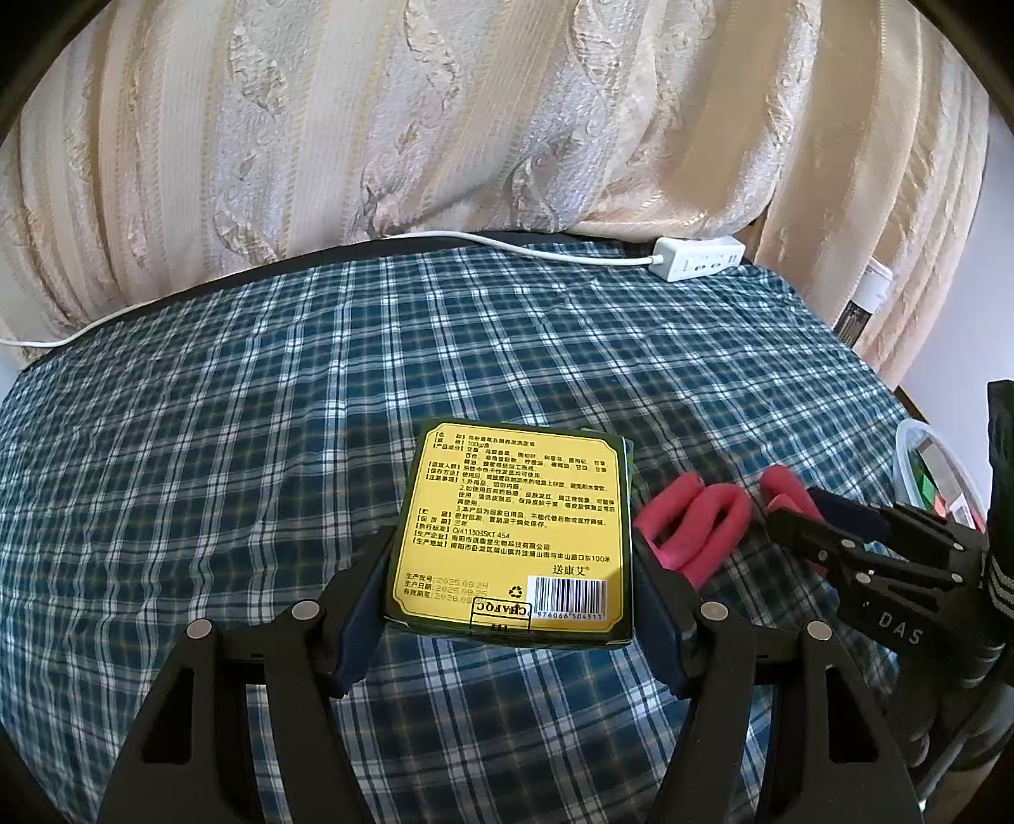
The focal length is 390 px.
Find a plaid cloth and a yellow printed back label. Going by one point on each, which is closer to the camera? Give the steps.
Plaid cloth: at (216, 450), depth ≈ 18.8 cm
Yellow printed back label: at (512, 539), depth ≈ 10.0 cm
Depths: 10.0 < 18.8
Closer to the camera: yellow printed back label
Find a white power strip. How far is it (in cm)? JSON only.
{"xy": [684, 258], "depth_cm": 37.0}
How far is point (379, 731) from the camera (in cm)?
11.0
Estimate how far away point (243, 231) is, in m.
0.309
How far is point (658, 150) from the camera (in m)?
0.368
